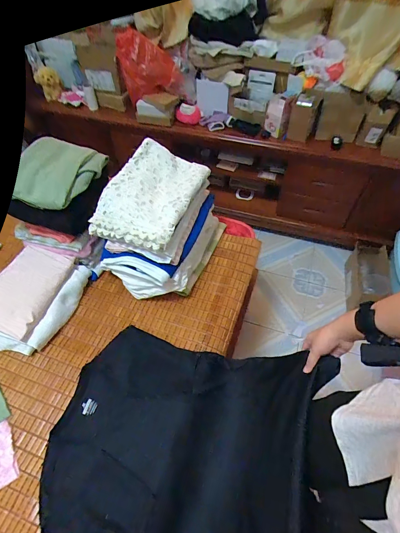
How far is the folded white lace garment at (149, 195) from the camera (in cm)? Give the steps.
Opposite edges: (164, 147), (107, 239)
Physical size ≈ 28.7 cm
Size in the image = sqrt((164 - 107)^2 + (239 - 147)^2) = 108 px
Focal length ≈ 300 px
Depth = focal length * physical size / size in the image = 300 * 28.7 / 108 = 79.7 cm
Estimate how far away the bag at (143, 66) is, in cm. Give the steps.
Opposite edges: (128, 27), (158, 92)
Physical size ≈ 27.2 cm
Size in the image = sqrt((158 - 128)^2 + (92 - 27)^2) = 72 px
Depth = focal length * physical size / size in the image = 300 * 27.2 / 72 = 113.3 cm
